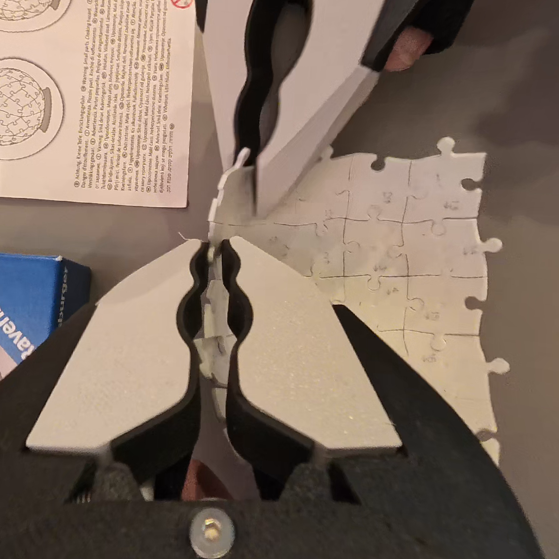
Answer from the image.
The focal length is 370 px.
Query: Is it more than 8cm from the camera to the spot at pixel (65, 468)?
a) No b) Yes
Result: a)
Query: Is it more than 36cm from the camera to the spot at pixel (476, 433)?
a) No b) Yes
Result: a)
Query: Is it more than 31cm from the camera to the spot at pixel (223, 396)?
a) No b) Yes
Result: a)
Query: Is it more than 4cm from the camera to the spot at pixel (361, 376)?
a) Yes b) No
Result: a)
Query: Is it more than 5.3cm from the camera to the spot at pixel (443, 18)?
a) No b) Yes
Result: b)
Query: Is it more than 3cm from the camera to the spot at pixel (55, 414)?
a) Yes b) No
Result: a)
